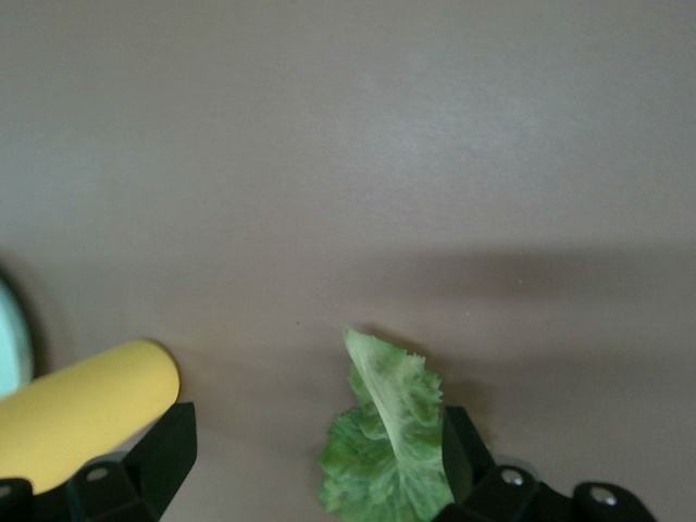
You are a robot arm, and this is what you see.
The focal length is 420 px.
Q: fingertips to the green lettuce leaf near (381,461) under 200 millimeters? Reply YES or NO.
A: YES
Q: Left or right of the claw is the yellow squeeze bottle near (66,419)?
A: left
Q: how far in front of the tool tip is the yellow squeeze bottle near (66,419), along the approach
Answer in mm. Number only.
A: 80
